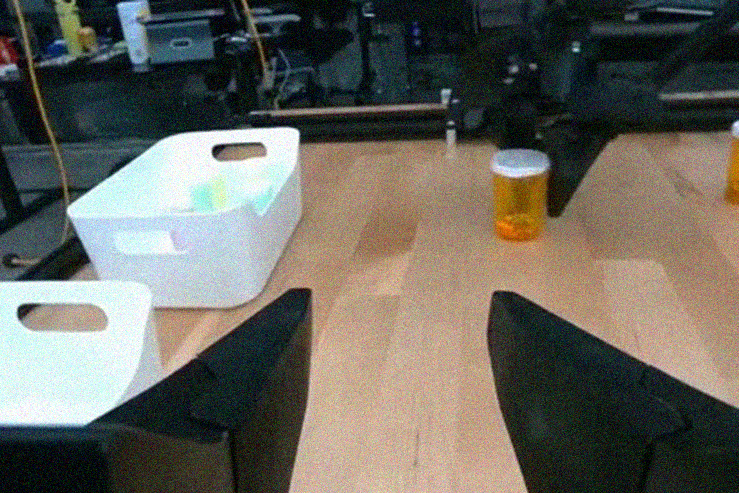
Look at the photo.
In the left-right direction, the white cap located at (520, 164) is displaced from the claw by 12.6 centimeters right.
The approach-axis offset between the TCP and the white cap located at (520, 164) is 36.1 centimeters.
